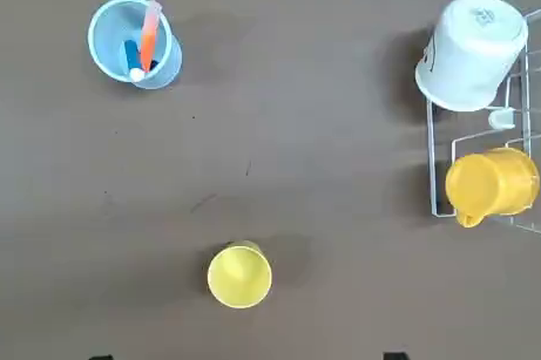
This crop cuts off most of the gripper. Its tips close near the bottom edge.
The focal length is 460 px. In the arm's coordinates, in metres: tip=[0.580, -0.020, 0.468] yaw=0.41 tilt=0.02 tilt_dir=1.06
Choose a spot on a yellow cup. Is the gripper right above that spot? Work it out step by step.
Yellow cup: pixel (239, 274)
Where the gripper would land: (268, 201)
Offset right in the image ≈ -0.037 m
Offset up in the image ≈ -0.093 m
Image right, in the arm's axes = (cos(yaw), sin(yaw)) = (cos(0.41), sin(0.41)) = (0.917, 0.399)
Image up, in the arm's axes = (-sin(yaw), cos(yaw)) = (-0.399, 0.917)
Move = offset right · image right + offset up · image up = -0.037 · (0.917, 0.399) + (-0.093) · (-0.399, 0.917) = (0.003, -0.100) m
New position = tip + move = (0.580, -0.020) + (0.003, -0.100) = (0.583, -0.120) m
Distance to move = √(0.003² + (-0.100)²) = 0.100 m
Lined up (within 0.02 m)? 0.100 ≥ 0.02, so no
